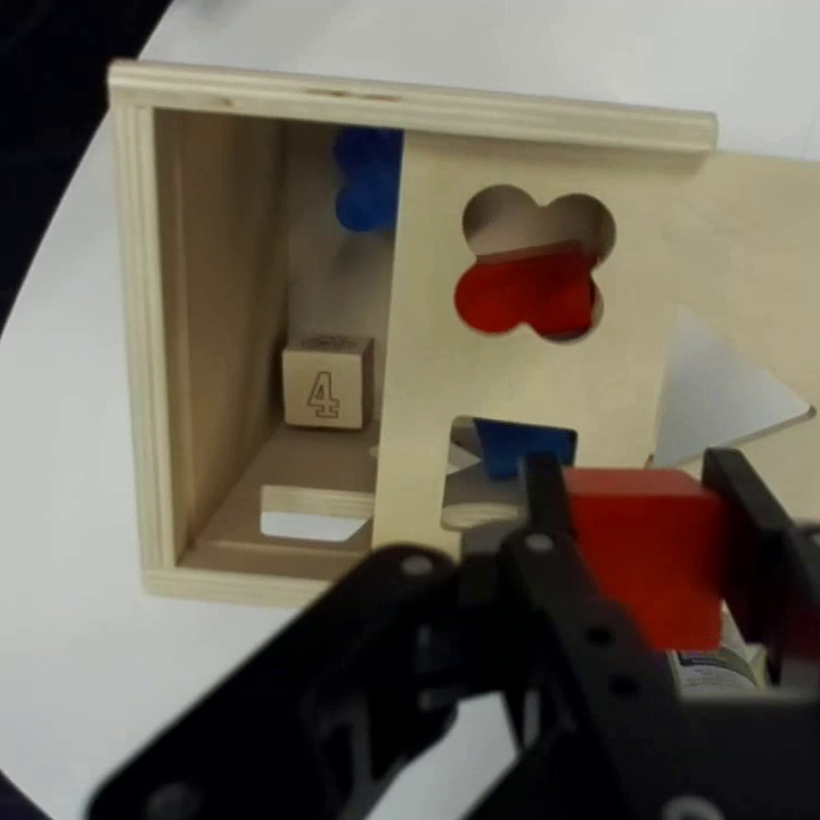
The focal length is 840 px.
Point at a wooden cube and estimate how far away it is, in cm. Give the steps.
Location: (326, 380)
Edges: (325, 428), (328, 335)
Size in pixels = √((328 − 325)² + (428 − 335)²) = 93 px
Real size ≈ 3.7 cm
Depth = focal length × real size ÷ size in pixels = 840 × 3.7 ÷ 93 = 33.4 cm
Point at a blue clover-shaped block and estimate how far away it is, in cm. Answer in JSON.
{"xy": [366, 175], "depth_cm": 28.1}
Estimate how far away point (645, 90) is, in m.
0.317
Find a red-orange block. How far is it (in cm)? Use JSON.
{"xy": [648, 558], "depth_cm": 15.3}
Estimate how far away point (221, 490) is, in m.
0.264
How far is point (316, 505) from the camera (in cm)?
28.5
